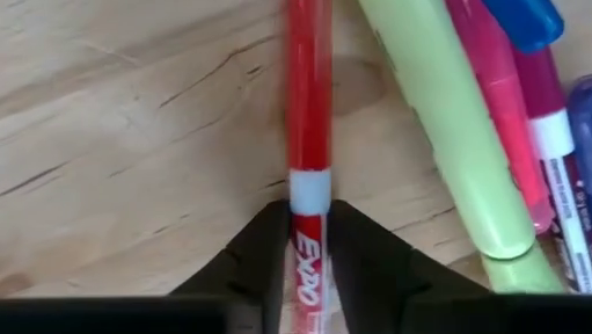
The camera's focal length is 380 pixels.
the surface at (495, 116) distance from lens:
3 in
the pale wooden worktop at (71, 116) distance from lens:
3 in
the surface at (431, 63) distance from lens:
3 in
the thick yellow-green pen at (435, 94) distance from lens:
3 in
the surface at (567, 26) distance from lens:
3 in
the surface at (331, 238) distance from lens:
4 in
